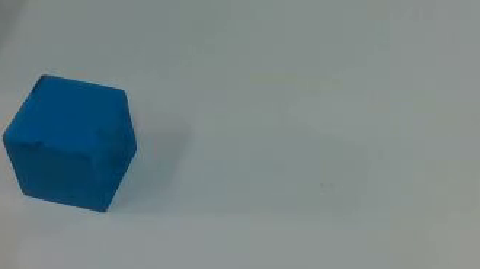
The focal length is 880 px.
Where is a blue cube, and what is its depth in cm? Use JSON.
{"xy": [72, 143], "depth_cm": 44.9}
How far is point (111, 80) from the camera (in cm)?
54.6
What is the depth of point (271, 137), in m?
0.511
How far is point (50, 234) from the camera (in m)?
0.472
